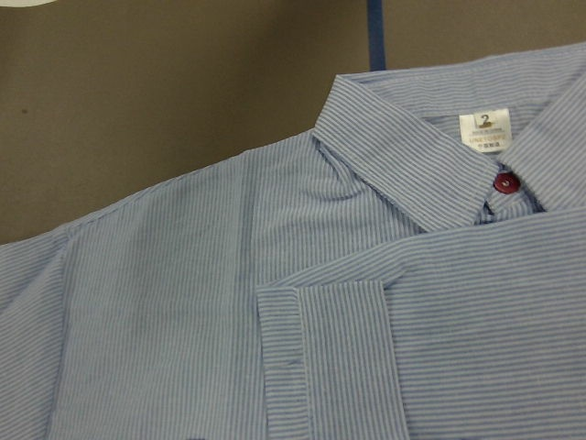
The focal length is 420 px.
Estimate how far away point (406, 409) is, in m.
0.20
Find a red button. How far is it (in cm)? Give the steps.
Pixel: (507, 183)
Edges: (493, 183), (519, 183)
Size in pixels = 519 - 493 = 26 px
Physical size ≈ 1.3 cm
Depth = focal length * physical size / size in pixels = 420 * 1.3 / 26 = 21.0 cm
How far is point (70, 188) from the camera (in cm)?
29.7
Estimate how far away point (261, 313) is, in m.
0.23
